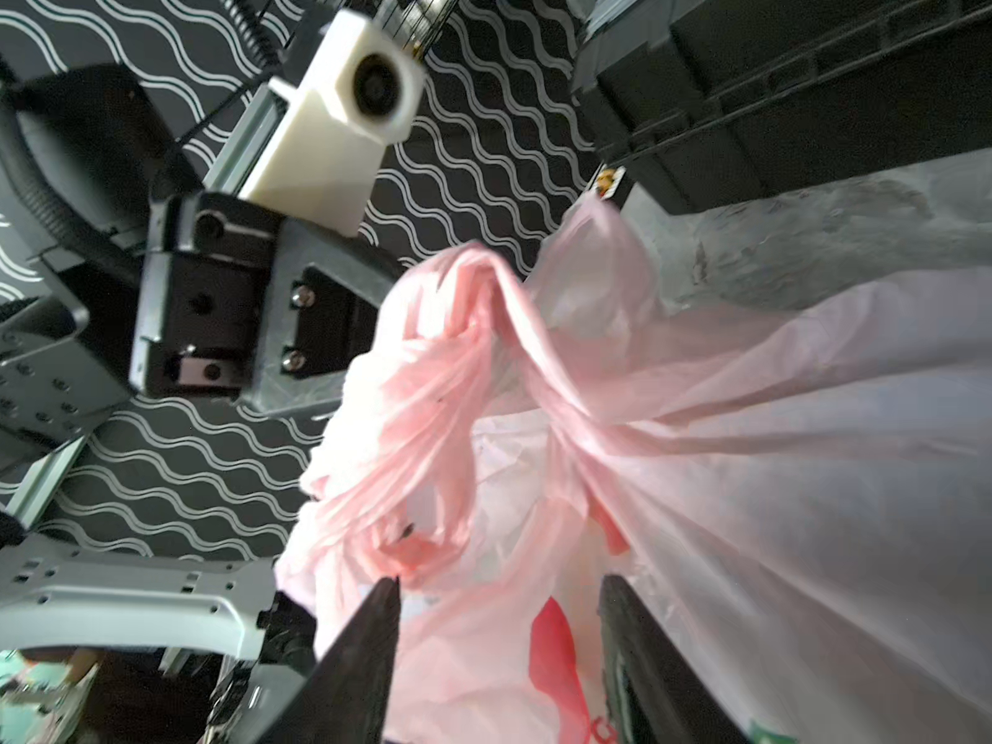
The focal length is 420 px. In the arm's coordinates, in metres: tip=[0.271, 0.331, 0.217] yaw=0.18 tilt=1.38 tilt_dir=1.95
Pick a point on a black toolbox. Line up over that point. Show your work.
Black toolbox: pixel (741, 99)
Where the gripper would land: (824, 732)
Gap right in the picture ≈ 0.137 m, ignoring height (the point only appears left of the landing spot because of the viewpoint)
Gap up in the picture ≈ 0.287 m
Picture right, in the arm's axes = (cos(yaw), sin(yaw)) = (cos(0.18), sin(0.18)) = (0.984, 0.179)
Picture up, in the arm's axes = (-sin(yaw), cos(yaw)) = (-0.179, 0.984)
Move = gap right × picture right + gap up × picture up = 0.137 × (0.984, 0.179) + 0.287 × (-0.179, 0.984) = (0.083, 0.307) m
Target = tip + move = (0.271, 0.331) + (0.083, 0.307) = (0.354, 0.638) m
Distance to move = √(0.083² + 0.307²) = 0.318 m
Already lined up (within 0.02 m)? 0.318 ≥ 0.02, so no
